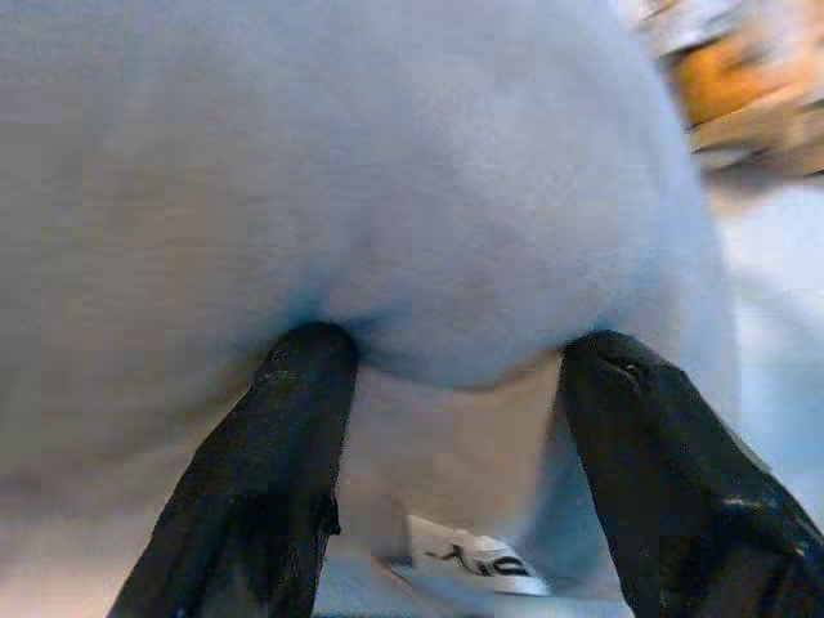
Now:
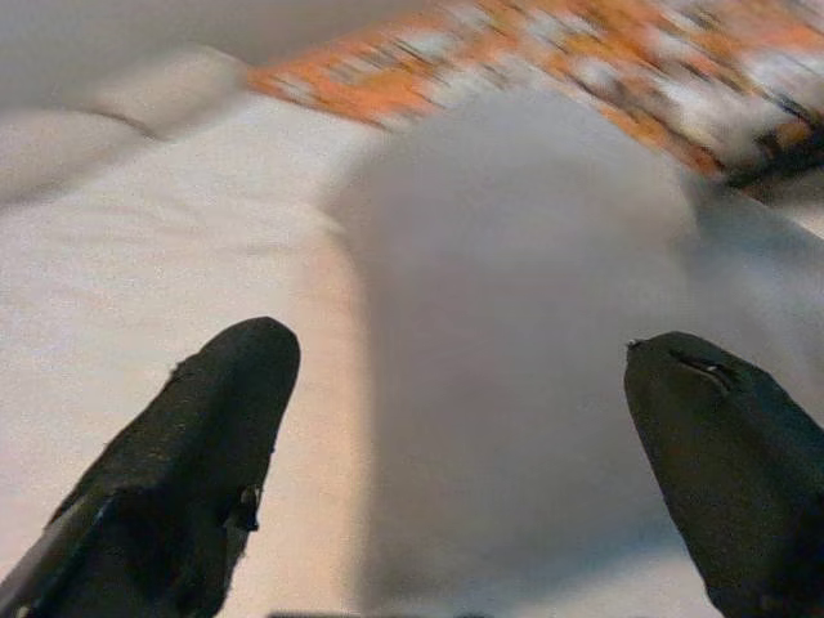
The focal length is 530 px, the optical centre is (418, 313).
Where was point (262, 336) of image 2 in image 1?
on the gripper
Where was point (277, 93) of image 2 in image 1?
out of view
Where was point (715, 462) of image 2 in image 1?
on the gripper
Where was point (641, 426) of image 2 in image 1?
on the gripper
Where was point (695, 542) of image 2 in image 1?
on the gripper
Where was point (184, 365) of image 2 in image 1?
on the gripper
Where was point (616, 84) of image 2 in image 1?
out of view
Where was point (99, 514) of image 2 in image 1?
on the gripper
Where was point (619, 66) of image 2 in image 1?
out of view
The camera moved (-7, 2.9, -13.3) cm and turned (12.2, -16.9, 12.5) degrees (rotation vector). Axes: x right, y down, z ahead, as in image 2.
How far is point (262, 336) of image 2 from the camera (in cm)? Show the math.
Match in image 1: it moves with the camera, so can't triangulate
Depth by eye ≈ 9.2 cm
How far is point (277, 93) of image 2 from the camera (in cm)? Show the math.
Match in image 1: out of view, so can't triangulate
Depth by eye ≈ 96.4 cm
